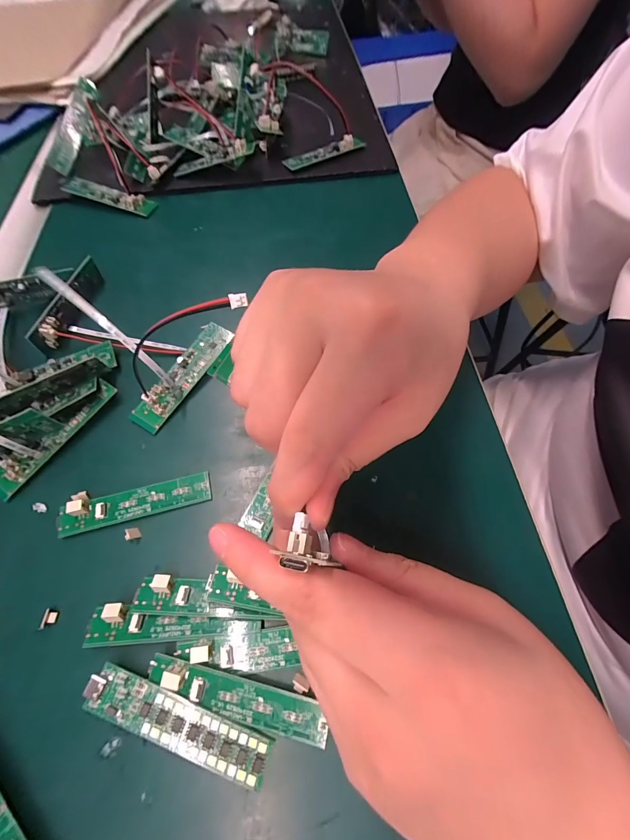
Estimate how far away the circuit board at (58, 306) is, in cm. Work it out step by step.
Edge pixels: (96, 265), (37, 348)
Real size ≈ 7.6 cm
Apparent size = √((96 - 37)² + (348 - 265)²) = 102 px
Focal length ≈ 340 px
Depth = focal length × real size / apparent size = 340 × 7.6 / 102 = 25.3 cm
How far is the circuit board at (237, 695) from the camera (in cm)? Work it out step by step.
Edge pixels: (148, 674), (328, 729)
Real size ≈ 8.3 cm
Apparent size = √((328 - 148)² + (729 - 674)²) = 188 px
Depth = focal length × real size / apparent size = 340 × 8.3 / 188 = 15.0 cm
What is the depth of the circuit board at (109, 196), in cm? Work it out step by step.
Edge pixels: (64, 181), (154, 209)
Real size ≈ 9.1 cm
Apparent size = √((154 - 64)² + (209 - 181)²) = 94 px
Depth = focal length × real size / apparent size = 340 × 9.1 / 94 = 32.9 cm
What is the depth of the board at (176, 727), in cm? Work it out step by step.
Edge pixels: (87, 682), (264, 767)
Real size ≈ 8.5 cm
Apparent size = √((264 - 87)² + (767 - 682)²) = 196 px
Depth = focal length × real size / apparent size = 340 × 8.5 / 196 = 14.7 cm
